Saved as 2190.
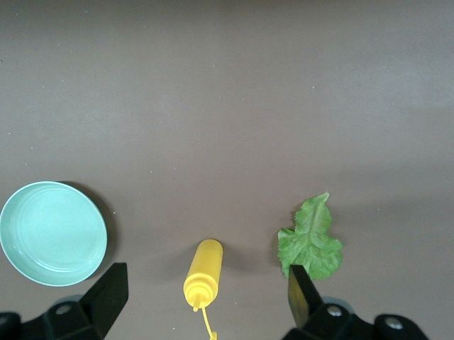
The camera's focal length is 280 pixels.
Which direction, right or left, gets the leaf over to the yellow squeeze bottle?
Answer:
Left.
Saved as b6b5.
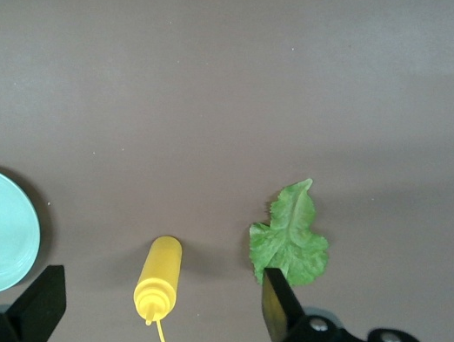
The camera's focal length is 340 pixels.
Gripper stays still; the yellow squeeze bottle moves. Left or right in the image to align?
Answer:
Right.
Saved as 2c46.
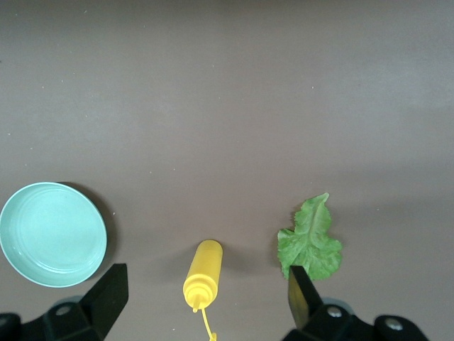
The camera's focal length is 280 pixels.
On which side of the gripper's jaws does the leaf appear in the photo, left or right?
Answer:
Right.
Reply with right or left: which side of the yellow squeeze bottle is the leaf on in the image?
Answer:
Right.
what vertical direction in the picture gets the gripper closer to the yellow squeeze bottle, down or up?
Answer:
Down.
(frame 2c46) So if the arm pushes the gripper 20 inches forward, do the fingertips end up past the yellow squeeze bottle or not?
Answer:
Yes.
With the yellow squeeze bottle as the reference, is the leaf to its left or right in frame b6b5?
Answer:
Right.
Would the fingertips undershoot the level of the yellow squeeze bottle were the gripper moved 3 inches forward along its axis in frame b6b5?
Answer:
Yes.
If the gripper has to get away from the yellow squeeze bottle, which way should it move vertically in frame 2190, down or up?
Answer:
Up.
